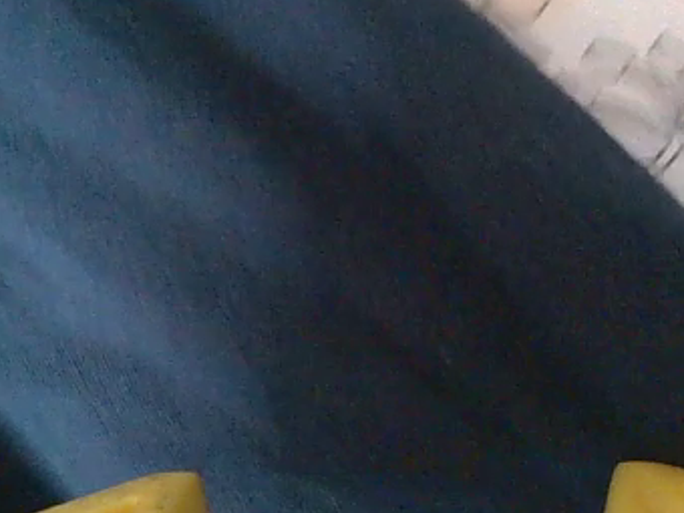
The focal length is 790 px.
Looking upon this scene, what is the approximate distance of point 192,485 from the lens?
91 mm

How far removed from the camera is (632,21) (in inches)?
3.23

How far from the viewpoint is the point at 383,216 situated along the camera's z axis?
0.317 feet

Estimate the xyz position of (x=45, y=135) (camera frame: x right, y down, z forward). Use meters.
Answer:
(-0.040, -0.016, 0.108)

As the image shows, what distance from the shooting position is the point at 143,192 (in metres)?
0.10

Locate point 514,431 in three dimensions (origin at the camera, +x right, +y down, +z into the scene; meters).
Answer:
(0.021, 0.022, 0.098)

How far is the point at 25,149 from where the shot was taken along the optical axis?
110mm

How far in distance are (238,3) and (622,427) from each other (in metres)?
0.07

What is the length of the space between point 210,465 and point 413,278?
0.04 metres

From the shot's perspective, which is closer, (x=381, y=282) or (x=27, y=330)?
(x=381, y=282)

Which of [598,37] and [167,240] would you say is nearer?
[598,37]

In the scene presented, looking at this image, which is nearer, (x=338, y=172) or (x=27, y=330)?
(x=338, y=172)

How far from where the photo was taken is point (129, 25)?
0.10 m

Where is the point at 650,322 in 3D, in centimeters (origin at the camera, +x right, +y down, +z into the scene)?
(3.5, 0.8, 8.7)

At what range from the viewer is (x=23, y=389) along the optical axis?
12.4cm

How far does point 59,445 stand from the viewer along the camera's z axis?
12.3cm

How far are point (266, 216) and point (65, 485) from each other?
0.06m

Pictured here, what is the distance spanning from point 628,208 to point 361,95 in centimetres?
3.4

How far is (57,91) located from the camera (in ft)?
0.35

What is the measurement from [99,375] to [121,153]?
0.109 ft
